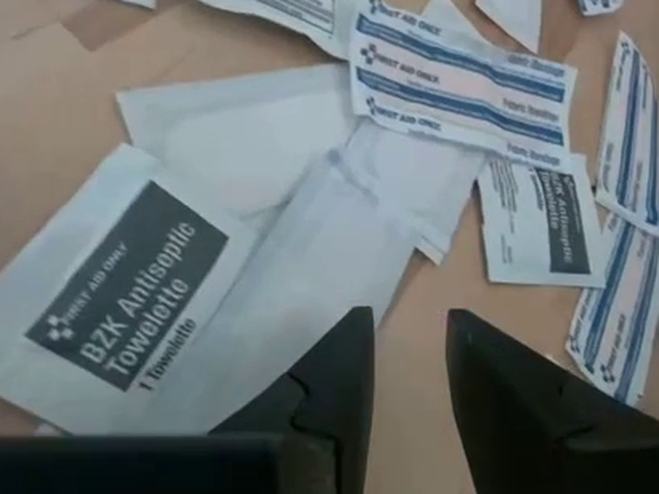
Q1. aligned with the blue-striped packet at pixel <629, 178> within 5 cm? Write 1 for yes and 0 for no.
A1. 0

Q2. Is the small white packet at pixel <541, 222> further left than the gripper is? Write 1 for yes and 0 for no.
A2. 0

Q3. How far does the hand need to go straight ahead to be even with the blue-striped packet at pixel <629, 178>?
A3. About 4.4 in.

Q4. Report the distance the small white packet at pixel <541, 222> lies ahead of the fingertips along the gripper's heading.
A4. 2.7 in ahead.

